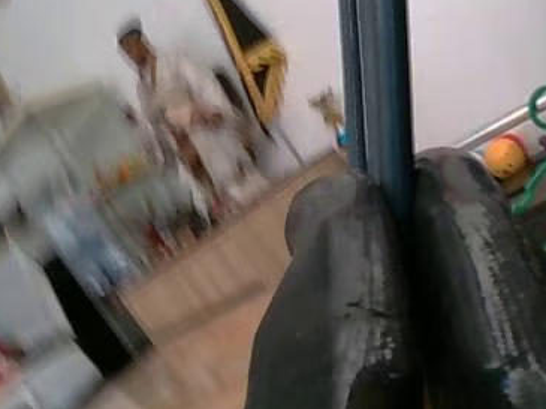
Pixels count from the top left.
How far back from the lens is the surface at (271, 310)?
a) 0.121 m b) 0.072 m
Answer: b
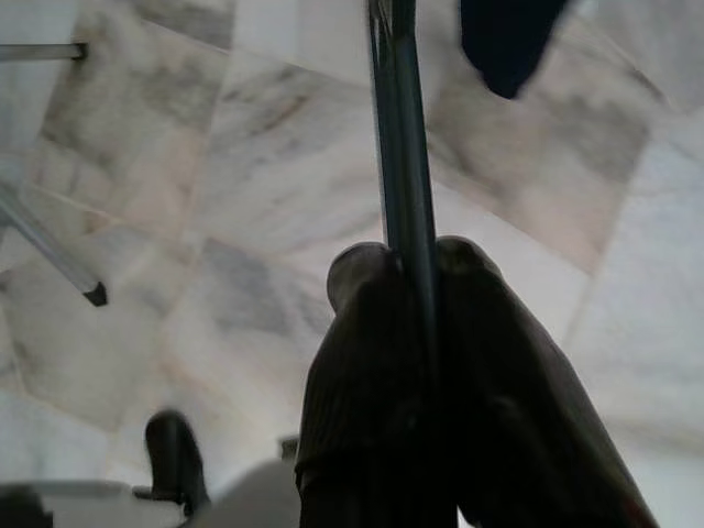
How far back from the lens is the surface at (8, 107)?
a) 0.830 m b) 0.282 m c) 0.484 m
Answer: a
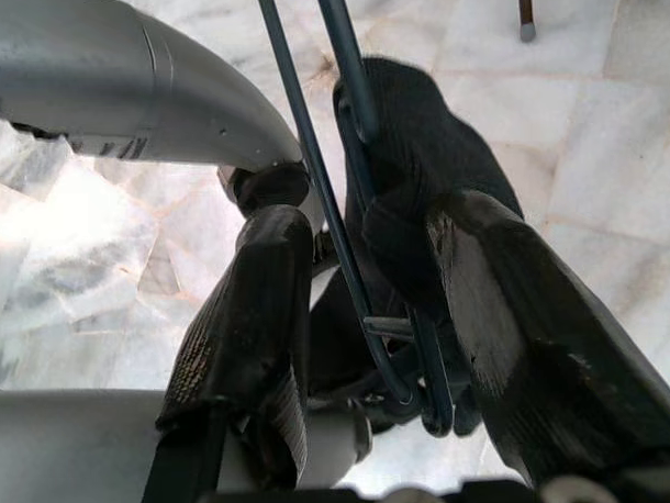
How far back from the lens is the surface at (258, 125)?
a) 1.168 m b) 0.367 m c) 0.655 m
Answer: b
